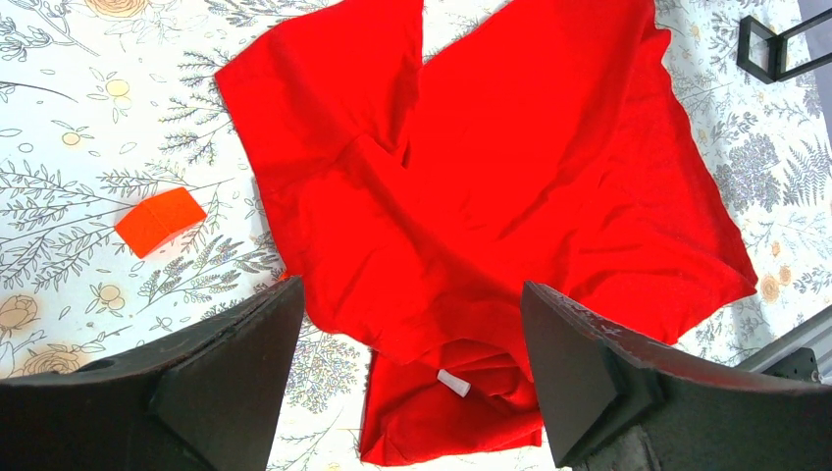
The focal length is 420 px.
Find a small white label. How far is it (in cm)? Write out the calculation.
Pixel: (454, 383)
Endpoints: (438, 375), (468, 391)
Size in pixels = √((468 − 438)² + (391 − 375)²) = 34 px
True size ≈ 2.6 cm
Depth = focal length × true size ÷ size in pixels = 420 × 2.6 ÷ 34 = 32.1 cm
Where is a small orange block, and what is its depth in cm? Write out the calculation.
Pixel: (160, 221)
Endpoints: (146, 198), (172, 240)
Size in pixels = √((172 − 146)² + (240 − 198)²) = 49 px
True size ≈ 2.9 cm
Depth = focal length × true size ÷ size in pixels = 420 × 2.9 ÷ 49 = 24.9 cm
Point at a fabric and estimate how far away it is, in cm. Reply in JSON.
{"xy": [510, 177], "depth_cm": 37.9}
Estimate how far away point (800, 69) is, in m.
0.53
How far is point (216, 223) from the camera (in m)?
0.28
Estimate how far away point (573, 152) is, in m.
0.41
